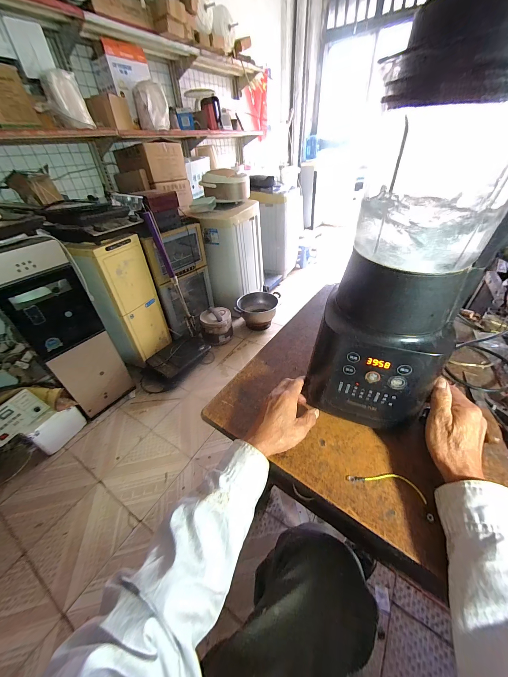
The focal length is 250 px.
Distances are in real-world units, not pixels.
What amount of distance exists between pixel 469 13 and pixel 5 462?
1734 mm

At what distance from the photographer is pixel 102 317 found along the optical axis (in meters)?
1.217

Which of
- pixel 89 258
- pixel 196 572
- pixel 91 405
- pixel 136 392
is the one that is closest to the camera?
pixel 196 572

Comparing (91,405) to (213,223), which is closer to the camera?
(91,405)

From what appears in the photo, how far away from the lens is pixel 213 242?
1.701 meters

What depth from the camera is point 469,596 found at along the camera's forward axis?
0.821ft

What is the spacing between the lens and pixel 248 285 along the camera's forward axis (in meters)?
2.022

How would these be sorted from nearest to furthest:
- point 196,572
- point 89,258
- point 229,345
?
1. point 196,572
2. point 89,258
3. point 229,345

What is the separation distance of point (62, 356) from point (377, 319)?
4.072ft

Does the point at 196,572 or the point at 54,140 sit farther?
the point at 54,140

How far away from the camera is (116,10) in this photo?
1.310m

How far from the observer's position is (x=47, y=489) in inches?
49.90

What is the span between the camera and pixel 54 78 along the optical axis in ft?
3.651

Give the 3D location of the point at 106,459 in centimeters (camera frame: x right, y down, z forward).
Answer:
(-69.2, 56.8, 115.8)

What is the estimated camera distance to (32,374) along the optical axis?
1177mm

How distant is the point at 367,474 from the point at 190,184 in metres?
2.229

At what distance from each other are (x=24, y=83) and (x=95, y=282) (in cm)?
97.6

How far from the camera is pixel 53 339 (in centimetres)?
105.1

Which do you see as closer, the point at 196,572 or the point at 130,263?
the point at 196,572

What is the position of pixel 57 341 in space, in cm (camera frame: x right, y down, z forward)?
(-86.0, 1.3, 108.3)

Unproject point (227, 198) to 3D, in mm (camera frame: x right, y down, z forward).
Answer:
(-191, -1001, 1766)

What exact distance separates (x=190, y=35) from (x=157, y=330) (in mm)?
1893

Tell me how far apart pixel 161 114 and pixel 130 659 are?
7.388 feet
